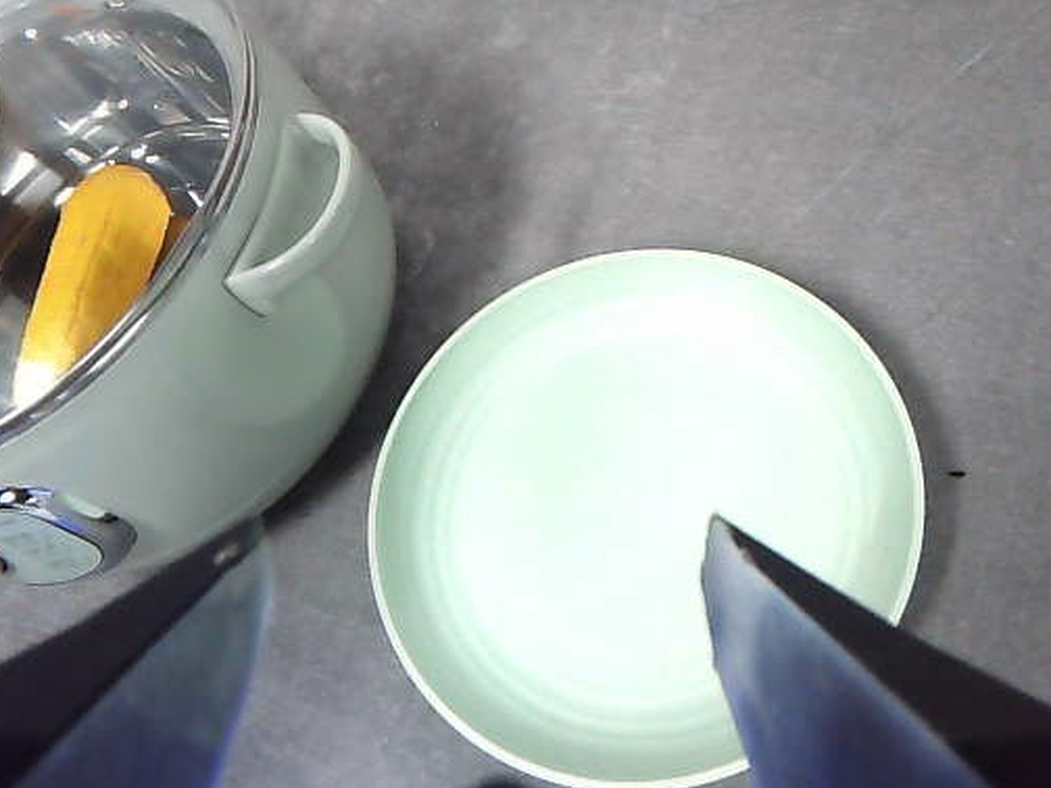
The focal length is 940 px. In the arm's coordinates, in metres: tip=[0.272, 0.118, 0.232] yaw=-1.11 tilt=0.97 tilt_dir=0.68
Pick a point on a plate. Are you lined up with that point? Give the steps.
Plate: pixel (639, 511)
Going straight down, the gripper lands at: (677, 769)
Offset right in the image: about -0.007 m
Offset up in the image: about 0.090 m
Image right, in the arm's axes = (cos(yaw), sin(yaw)) = (cos(-1.11), sin(-1.11)) = (0.445, -0.896)
Image up, in the arm's axes = (-sin(yaw), cos(yaw)) = (0.896, 0.445)
Move = offset right * image right + offset up * image up = -0.007 * (0.445, -0.896) + 0.090 * (0.896, 0.445) = (0.078, 0.046) m
New position = tip + move = (0.272, 0.118) + (0.078, 0.046) = (0.350, 0.164) m
Distance to move = sqrt(0.078^2 + 0.046^2) = 0.091 m
Lined up (within 0.02 m)? 0.091 >= 0.02, so no
